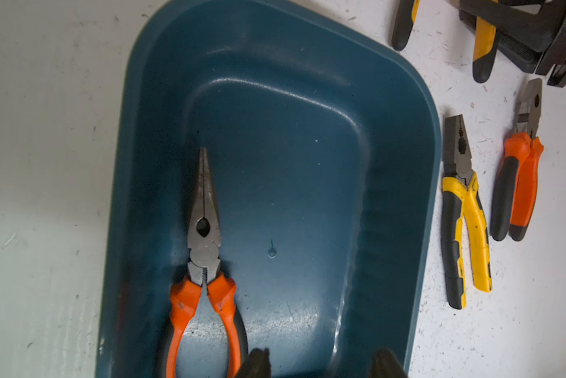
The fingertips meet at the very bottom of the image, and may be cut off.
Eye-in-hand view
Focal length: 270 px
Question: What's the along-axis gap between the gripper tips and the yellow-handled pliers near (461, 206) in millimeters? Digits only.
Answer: 164

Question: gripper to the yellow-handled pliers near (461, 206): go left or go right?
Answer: right

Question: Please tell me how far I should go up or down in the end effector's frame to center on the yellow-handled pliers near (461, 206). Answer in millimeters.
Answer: 24 down

